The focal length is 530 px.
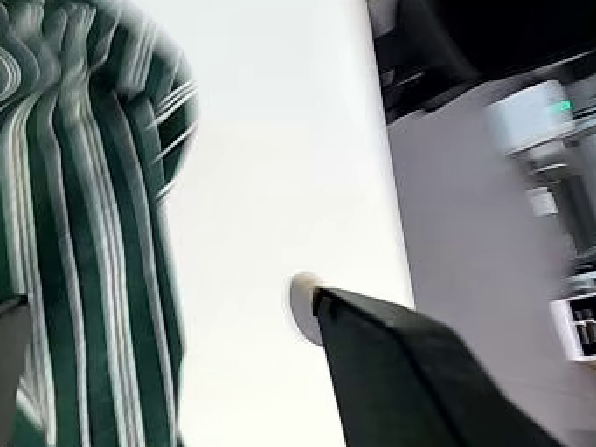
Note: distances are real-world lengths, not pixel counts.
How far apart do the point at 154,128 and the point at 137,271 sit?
0.292ft

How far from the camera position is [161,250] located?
0.861ft

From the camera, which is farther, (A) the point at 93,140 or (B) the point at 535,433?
(A) the point at 93,140

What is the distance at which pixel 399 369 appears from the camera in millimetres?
73

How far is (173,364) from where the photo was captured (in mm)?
243

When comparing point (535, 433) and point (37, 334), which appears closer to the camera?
point (535, 433)

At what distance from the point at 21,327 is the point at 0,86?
0.549 feet

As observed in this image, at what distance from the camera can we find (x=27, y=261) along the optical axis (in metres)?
0.202

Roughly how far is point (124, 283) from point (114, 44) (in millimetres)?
139

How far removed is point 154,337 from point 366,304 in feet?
0.564

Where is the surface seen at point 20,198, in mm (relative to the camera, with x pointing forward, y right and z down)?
(209, -117, -11)

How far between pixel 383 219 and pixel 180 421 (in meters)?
0.281

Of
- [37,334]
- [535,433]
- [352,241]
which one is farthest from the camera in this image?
[352,241]

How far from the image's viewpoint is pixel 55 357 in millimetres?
198

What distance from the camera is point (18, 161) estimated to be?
21.3 cm

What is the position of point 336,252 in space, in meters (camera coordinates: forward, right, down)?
(0.399, 0.027, 0.022)

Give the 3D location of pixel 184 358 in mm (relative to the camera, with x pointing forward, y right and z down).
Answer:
(249, -55, 66)

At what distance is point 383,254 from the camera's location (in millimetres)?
449

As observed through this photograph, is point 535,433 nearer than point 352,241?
Yes

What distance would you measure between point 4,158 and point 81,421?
11.5cm

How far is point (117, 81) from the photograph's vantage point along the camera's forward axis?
279 millimetres

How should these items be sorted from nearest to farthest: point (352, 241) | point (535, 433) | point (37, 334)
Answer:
point (535, 433)
point (37, 334)
point (352, 241)

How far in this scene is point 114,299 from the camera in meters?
0.227
